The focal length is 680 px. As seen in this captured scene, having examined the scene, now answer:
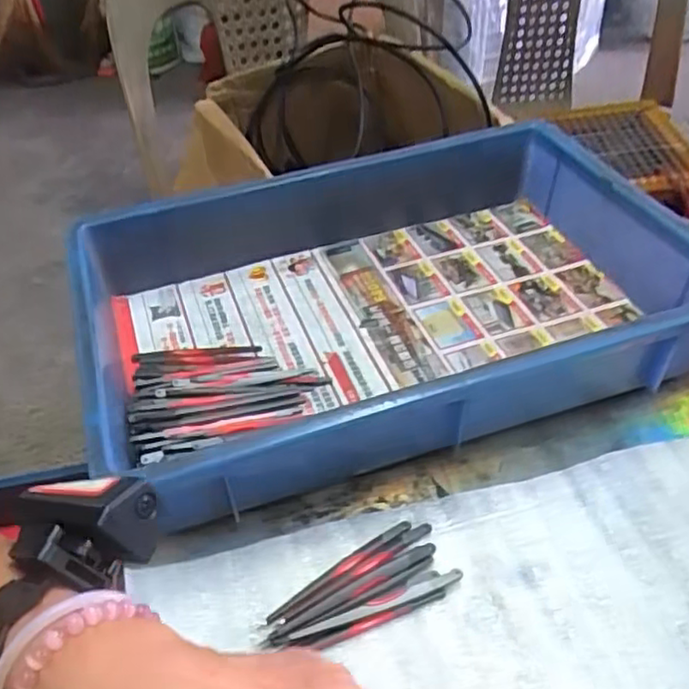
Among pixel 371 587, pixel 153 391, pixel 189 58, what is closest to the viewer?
pixel 371 587

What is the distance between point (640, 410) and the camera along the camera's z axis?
0.479 metres

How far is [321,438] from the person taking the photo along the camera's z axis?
0.382 metres

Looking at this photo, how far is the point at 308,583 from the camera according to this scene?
15.25 inches

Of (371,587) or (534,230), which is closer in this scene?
(371,587)

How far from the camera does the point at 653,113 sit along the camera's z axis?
1117mm

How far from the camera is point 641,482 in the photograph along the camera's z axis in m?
0.426

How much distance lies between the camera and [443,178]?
640 mm

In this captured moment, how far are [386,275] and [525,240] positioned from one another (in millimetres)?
137

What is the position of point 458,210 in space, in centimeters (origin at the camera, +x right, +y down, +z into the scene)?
(10.8, -12.7, 66.8)

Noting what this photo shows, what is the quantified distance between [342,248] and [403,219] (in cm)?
6.6

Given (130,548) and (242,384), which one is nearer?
(130,548)

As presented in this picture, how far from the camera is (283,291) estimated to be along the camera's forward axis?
59.4cm

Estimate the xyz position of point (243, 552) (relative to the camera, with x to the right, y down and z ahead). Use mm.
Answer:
(-62, 126, 399)

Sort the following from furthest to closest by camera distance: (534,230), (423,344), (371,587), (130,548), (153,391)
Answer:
(534,230), (423,344), (153,391), (371,587), (130,548)

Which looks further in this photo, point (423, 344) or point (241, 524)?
point (423, 344)

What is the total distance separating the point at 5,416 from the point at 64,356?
16.8 centimetres

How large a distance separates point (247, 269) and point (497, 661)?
39.8 cm

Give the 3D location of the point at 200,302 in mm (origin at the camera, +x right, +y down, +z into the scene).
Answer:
(-127, -36, 592)

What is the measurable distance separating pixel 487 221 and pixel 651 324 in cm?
26.4

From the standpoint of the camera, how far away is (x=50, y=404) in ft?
4.325

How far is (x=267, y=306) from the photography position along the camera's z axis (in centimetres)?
58.3

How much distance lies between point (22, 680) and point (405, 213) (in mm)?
526
